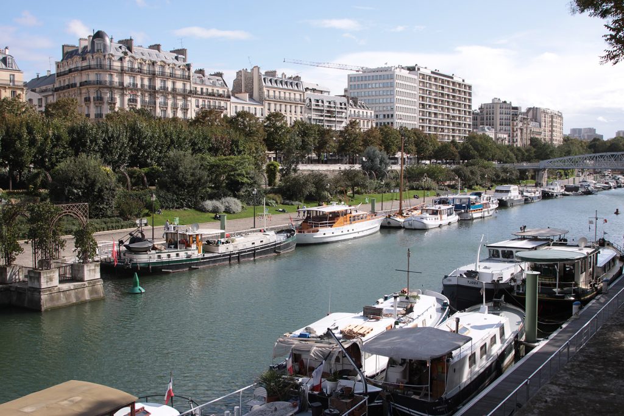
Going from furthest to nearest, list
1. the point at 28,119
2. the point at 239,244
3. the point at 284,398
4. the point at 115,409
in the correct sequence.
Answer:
the point at 28,119 → the point at 239,244 → the point at 284,398 → the point at 115,409

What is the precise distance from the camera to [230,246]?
131 feet

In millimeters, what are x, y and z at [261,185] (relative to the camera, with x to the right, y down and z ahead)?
(-5467, -2422, 64188)

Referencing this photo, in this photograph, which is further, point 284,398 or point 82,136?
point 82,136

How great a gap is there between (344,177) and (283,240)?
3124 centimetres

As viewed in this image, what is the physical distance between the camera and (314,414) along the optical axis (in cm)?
1448

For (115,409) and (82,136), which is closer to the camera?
(115,409)

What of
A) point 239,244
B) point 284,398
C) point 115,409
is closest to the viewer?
point 115,409

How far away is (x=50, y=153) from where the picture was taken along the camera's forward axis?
173 ft

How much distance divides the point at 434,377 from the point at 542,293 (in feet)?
40.4

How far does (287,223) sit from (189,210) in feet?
30.2

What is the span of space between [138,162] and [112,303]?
3441 cm

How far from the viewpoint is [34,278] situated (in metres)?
27.7

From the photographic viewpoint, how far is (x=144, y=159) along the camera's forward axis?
200ft

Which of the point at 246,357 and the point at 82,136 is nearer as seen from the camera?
the point at 246,357

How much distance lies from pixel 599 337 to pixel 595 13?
1131cm

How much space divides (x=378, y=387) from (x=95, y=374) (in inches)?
407

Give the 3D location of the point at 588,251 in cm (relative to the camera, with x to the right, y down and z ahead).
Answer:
(1316, 209, 2845)

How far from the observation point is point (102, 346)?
2330 cm

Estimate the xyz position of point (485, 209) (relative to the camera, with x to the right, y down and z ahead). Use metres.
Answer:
(21.06, 0.22, 72.31)

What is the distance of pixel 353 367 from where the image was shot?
16438mm

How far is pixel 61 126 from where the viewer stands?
2174 inches

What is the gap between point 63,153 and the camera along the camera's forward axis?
5378cm
